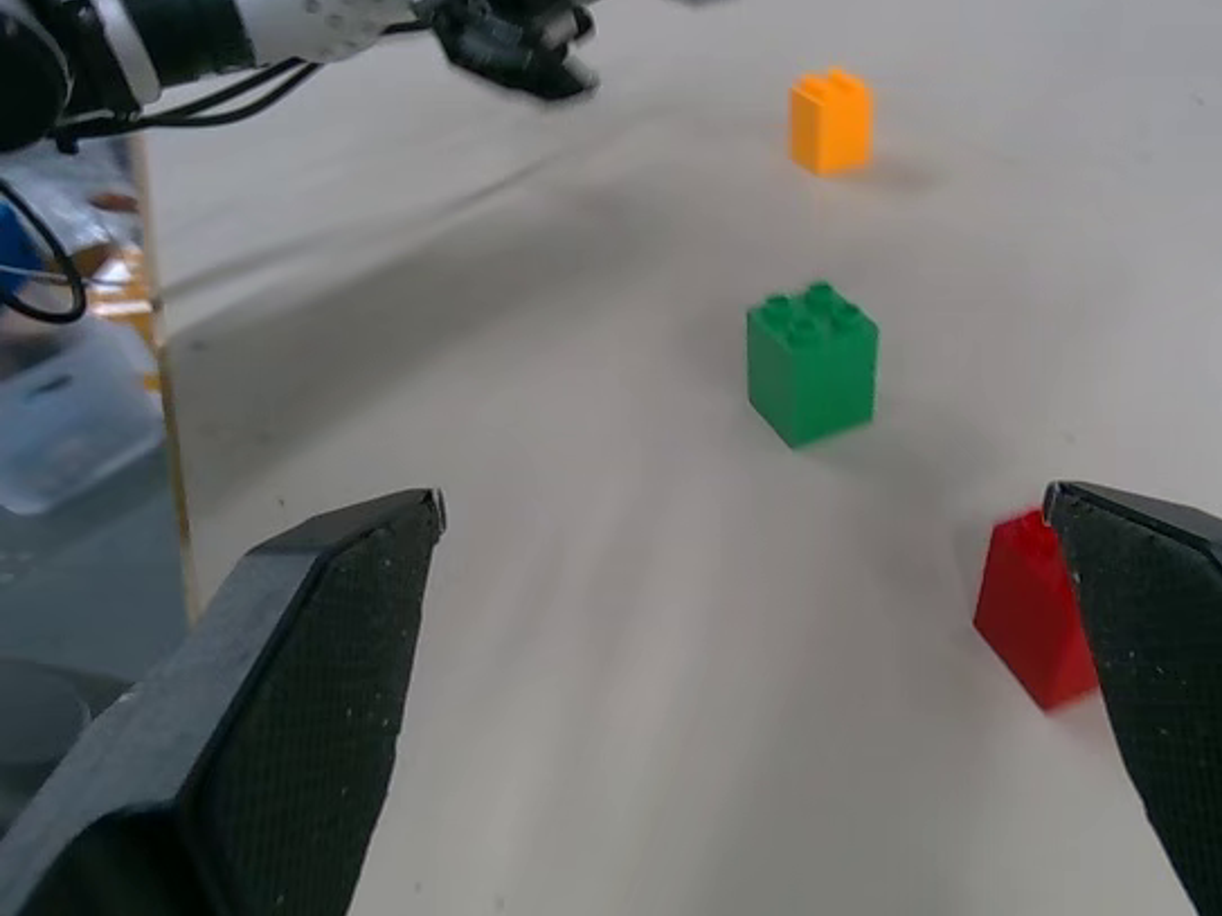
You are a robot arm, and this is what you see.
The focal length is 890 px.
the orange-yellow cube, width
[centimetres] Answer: 4.1 cm.
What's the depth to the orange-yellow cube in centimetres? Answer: 44.1 cm.
